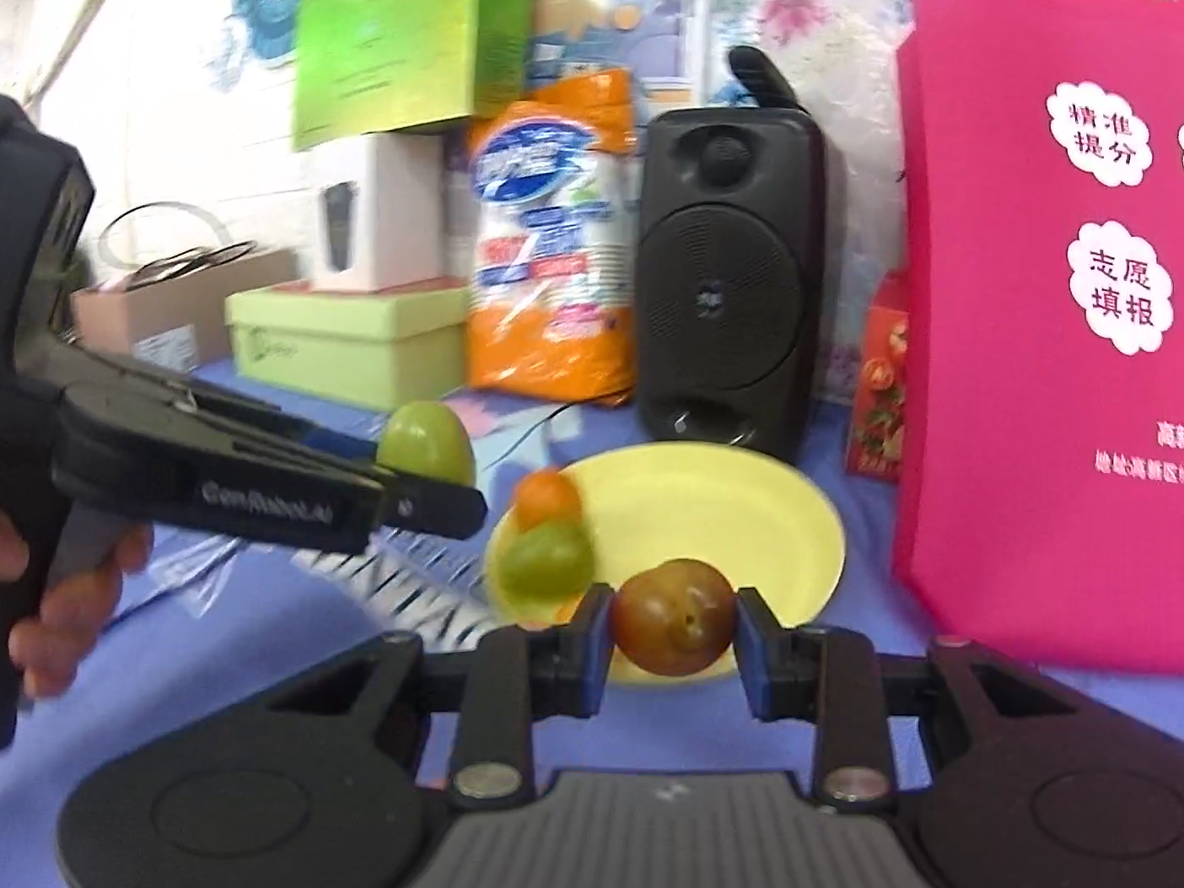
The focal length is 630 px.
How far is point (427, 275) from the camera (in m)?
0.57
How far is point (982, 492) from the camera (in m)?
0.25
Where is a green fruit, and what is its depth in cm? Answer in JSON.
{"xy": [546, 555], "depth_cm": 29.3}
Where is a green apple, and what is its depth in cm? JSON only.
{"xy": [427, 440], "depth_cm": 20.0}
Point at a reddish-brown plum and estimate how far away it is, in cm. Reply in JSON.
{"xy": [675, 616], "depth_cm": 12.1}
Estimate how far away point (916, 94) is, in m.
0.30
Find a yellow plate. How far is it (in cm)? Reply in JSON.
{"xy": [747, 497], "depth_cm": 36.9}
